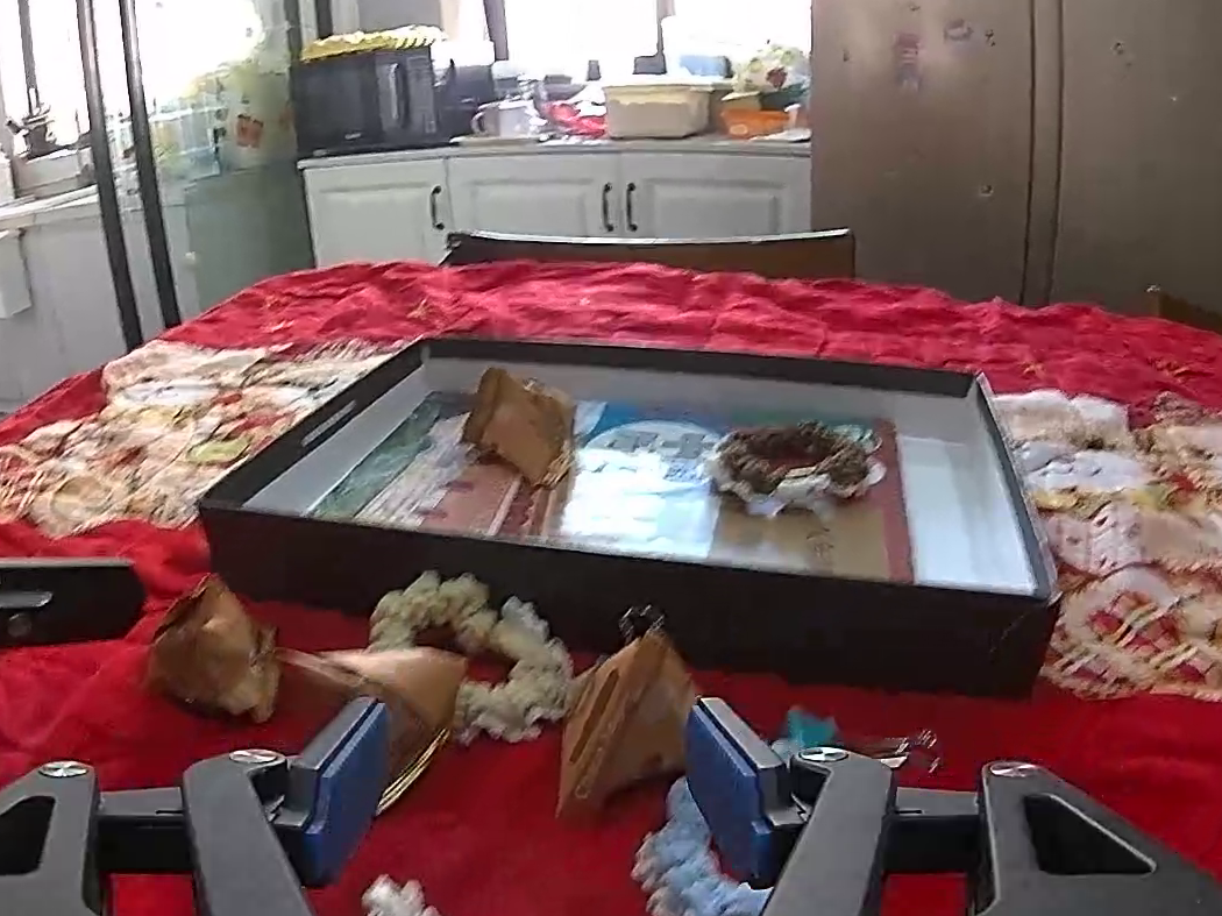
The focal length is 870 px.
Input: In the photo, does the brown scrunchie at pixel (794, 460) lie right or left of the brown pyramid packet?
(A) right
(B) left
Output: A
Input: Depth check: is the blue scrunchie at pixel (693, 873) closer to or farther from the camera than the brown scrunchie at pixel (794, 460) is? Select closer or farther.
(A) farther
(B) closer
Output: B
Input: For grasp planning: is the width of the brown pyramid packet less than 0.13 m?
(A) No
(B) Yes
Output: B
